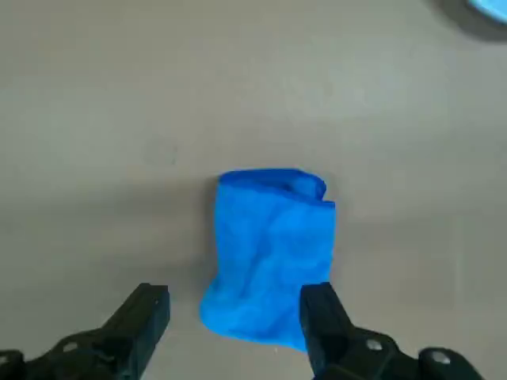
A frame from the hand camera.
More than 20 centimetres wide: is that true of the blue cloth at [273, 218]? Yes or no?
no

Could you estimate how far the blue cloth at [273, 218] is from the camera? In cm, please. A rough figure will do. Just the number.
25

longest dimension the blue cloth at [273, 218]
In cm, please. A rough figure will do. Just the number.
16

